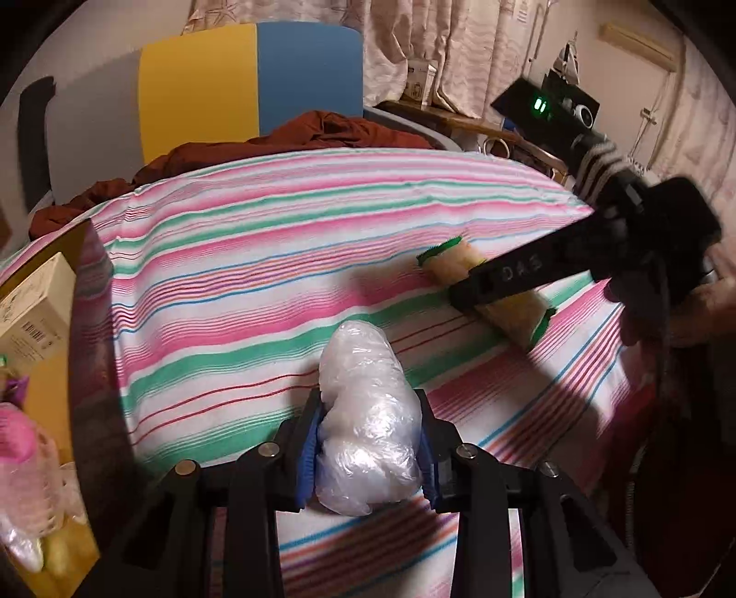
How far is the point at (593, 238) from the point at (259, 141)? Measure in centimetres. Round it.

59 cm.

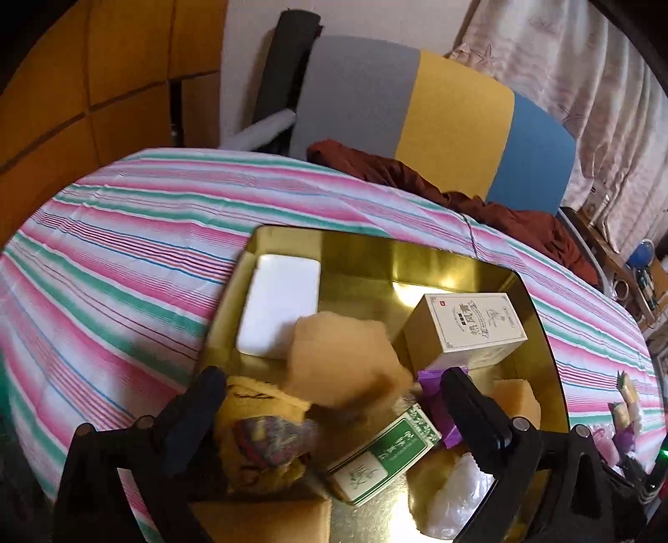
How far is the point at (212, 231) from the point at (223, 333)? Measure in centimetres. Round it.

17 cm.

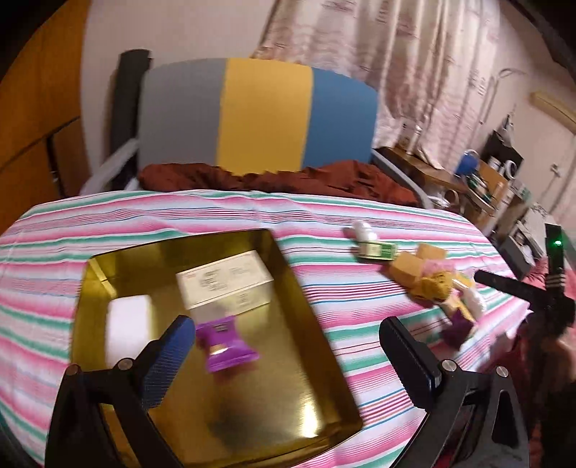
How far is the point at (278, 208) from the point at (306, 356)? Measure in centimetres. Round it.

29 cm.

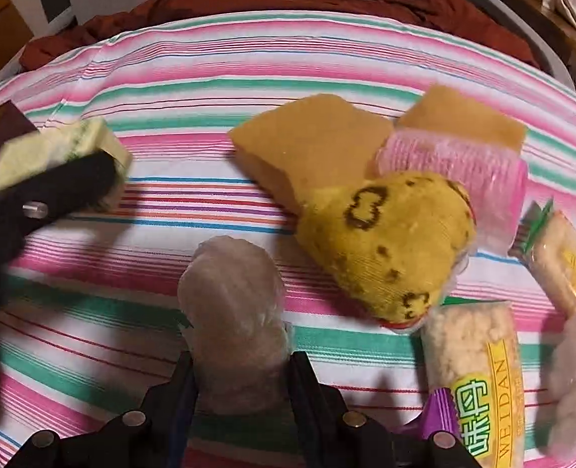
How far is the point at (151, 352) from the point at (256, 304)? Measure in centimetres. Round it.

7 cm.

